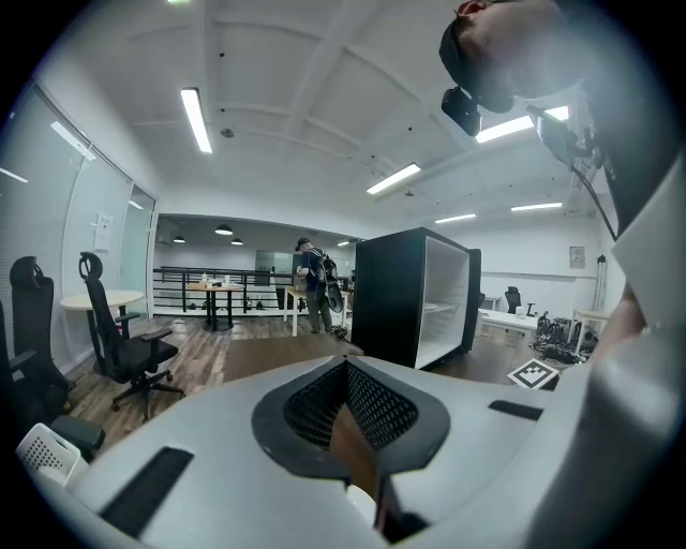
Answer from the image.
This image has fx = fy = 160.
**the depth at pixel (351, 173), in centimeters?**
about 349.1 cm

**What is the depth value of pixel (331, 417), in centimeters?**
about 8.8 cm

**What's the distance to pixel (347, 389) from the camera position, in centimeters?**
about 9.8 cm

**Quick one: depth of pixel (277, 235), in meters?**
about 4.251 m

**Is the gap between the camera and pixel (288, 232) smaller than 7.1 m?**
yes

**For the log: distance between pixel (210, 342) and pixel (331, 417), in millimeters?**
about 2736 mm

